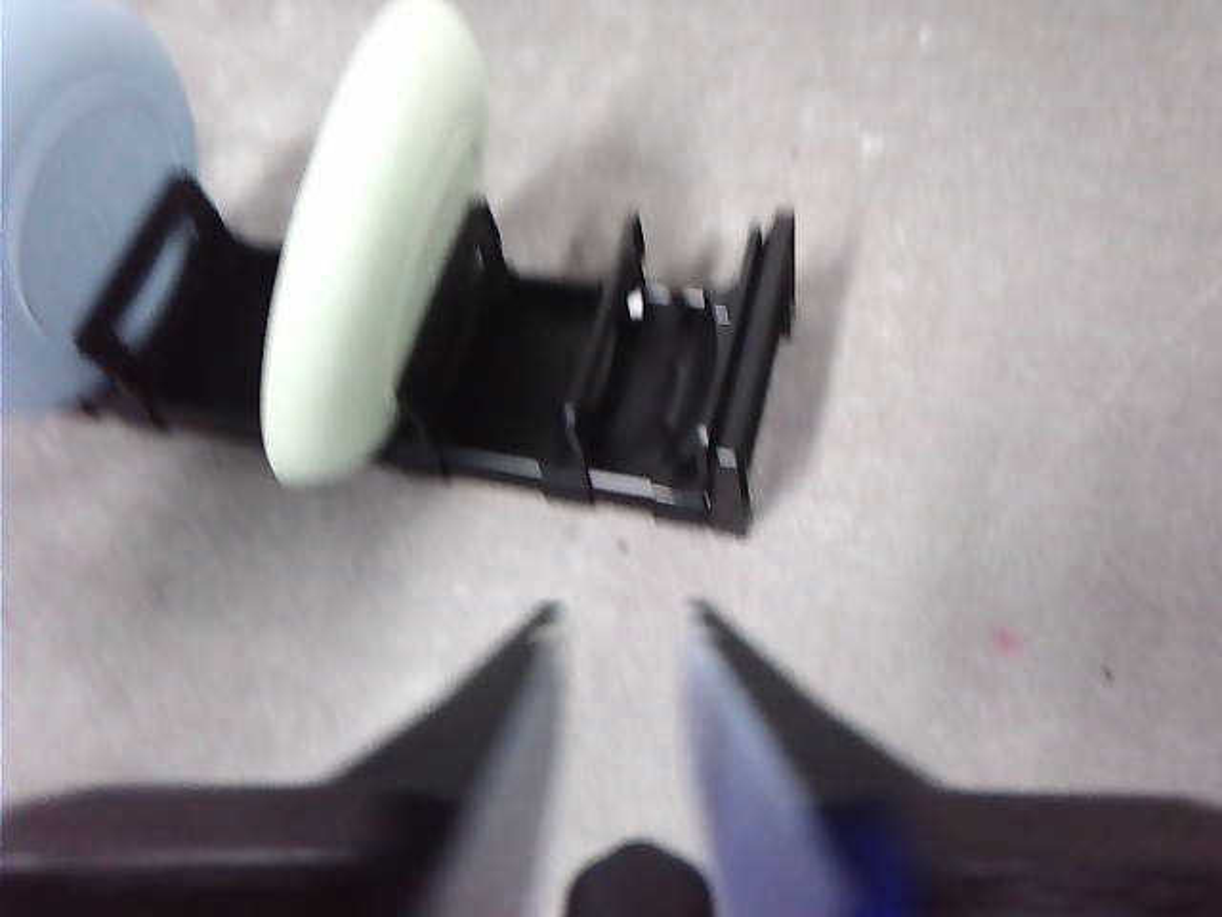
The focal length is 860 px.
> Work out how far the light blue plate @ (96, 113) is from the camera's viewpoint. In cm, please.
36 centimeters
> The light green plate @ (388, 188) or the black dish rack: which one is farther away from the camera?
the black dish rack
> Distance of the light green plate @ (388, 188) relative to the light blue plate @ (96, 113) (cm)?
19 centimeters
